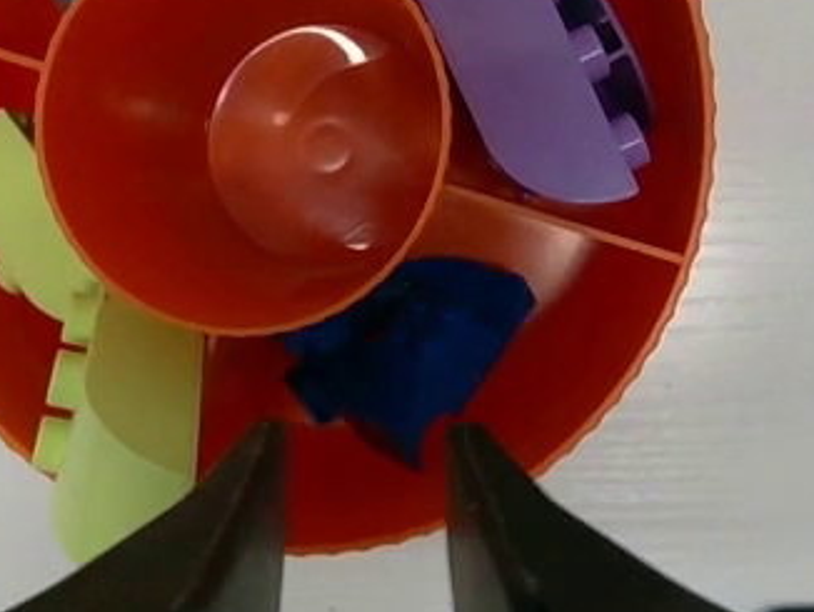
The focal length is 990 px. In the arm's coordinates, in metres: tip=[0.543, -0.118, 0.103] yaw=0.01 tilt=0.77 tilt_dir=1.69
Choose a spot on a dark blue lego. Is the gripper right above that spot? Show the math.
Dark blue lego: pixel (395, 363)
Where the gripper would land: (394, 374)
Offset right in the picture: about 0.000 m
Offset up in the picture: about 0.002 m
Picture right, in the arm's axes = (cos(yaw), sin(yaw)) = (cos(0.01), sin(0.01)) = (1.000, 0.010)
Picture up, in the arm's axes = (-sin(yaw), cos(yaw)) = (-0.010, 1.000)
Move = offset right * picture right + offset up * picture up = 0.000 * (1.000, 0.010) + 0.002 * (-0.010, 1.000) = (0.000, 0.002) m
Target = tip + move = (0.543, -0.118) + (0.000, 0.002) = (0.543, -0.116) m
Length of the move = sqrt(0.000^2 + 0.002^2) = 0.002 m
Lined up (within 0.02 m)? 0.002 < 0.02, so yes
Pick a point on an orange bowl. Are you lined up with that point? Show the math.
Orange bowl: pixel (360, 500)
Where the gripper would land: (394, 374)
Offset right in the picture: about -0.005 m
Offset up in the picture: about -0.022 m
Picture right, in the arm's axes = (cos(yaw), sin(yaw)) = (cos(0.01), sin(0.01)) = (1.000, 0.010)
Picture up, in the arm's axes = (-sin(yaw), cos(yaw)) = (-0.010, 1.000)
Move = offset right * picture right + offset up * picture up = -0.005 * (1.000, 0.010) + (-0.022) * (-0.010, 1.000) = (-0.005, -0.022) m
Target = tip + move = (0.543, -0.118) + (-0.005, -0.022) = (0.538, -0.140) m
Length of the move = sqrt((-0.005)^2 + (-0.022)^2) = 0.023 m
Lined up (within 0.02 m)? 0.023 >= 0.02, so no
